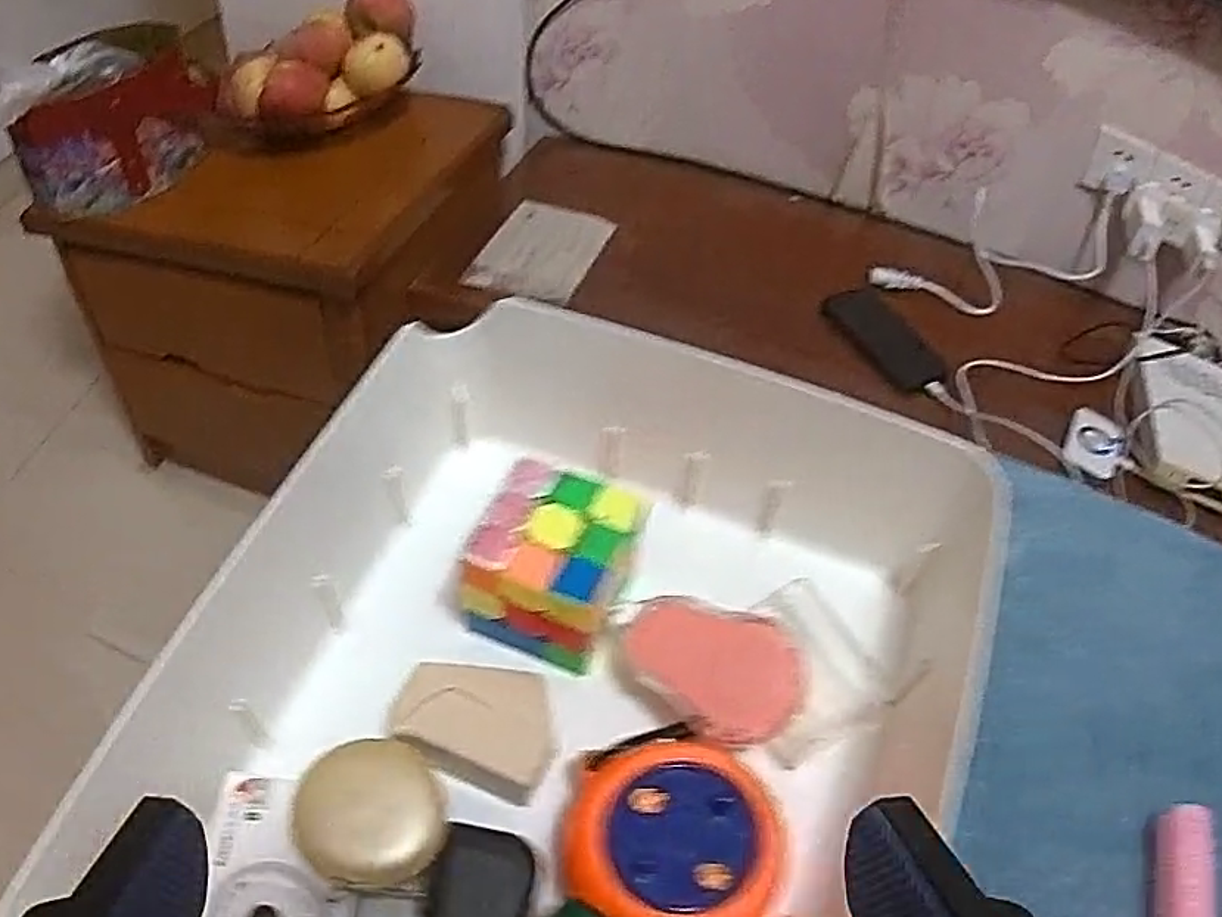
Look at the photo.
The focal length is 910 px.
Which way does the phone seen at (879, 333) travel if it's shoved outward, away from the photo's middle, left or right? right
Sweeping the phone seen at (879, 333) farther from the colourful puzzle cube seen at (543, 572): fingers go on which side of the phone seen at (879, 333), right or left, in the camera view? left
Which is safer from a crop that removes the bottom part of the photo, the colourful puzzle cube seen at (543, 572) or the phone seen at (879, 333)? the phone
